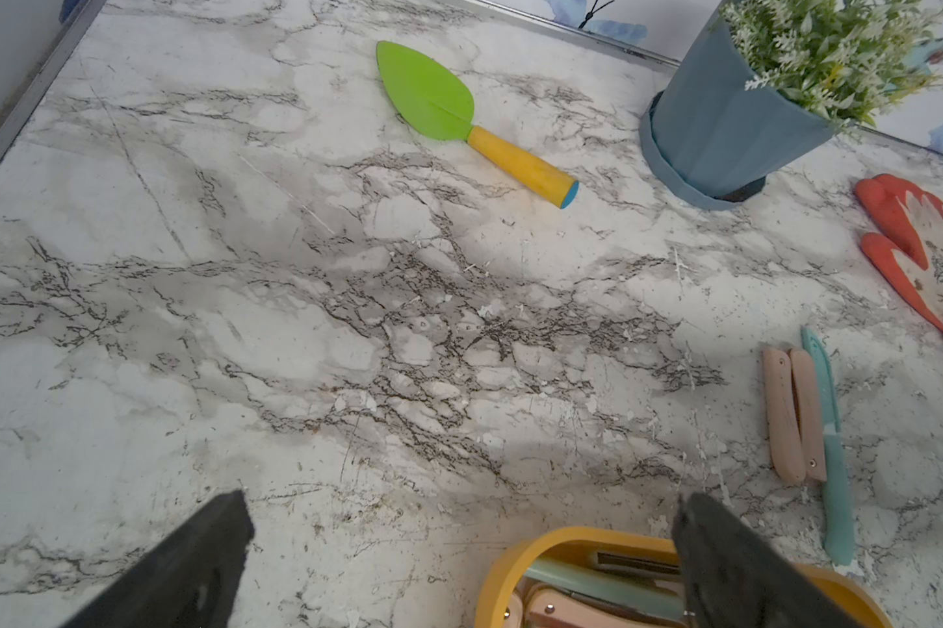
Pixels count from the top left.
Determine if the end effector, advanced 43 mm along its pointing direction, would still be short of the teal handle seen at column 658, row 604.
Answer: yes
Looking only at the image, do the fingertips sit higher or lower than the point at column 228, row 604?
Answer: higher
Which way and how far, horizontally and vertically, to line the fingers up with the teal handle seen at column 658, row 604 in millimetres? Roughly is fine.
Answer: 113 mm right, 179 mm down
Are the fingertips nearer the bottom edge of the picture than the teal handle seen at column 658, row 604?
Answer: no
